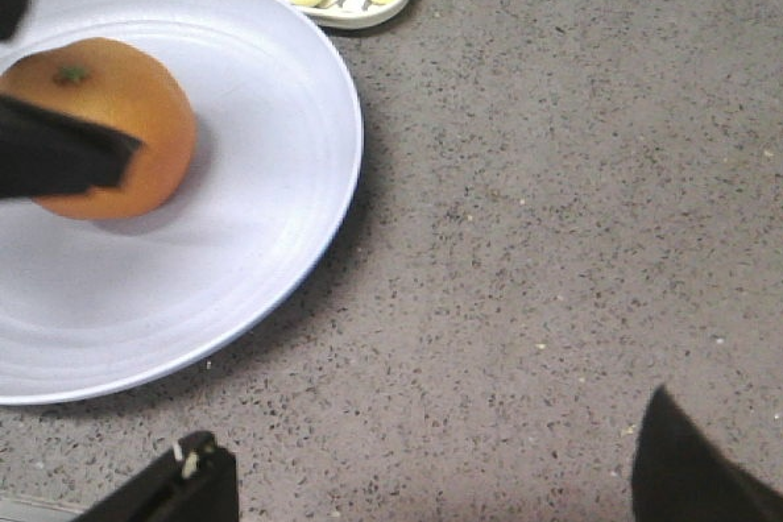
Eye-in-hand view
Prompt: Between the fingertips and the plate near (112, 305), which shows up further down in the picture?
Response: the fingertips

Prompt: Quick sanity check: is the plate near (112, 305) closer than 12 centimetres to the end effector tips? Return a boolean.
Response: false

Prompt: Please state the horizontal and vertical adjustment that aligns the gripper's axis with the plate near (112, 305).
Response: left by 12.9 centimetres; down by 2.6 centimetres

